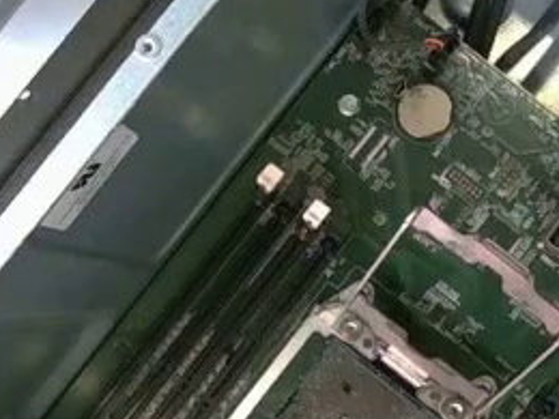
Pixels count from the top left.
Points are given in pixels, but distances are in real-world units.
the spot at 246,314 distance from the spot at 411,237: 0.07 m
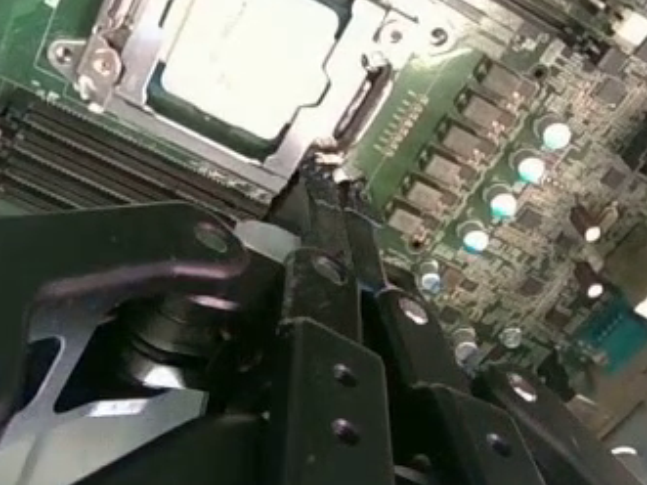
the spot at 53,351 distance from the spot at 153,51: 0.14 m
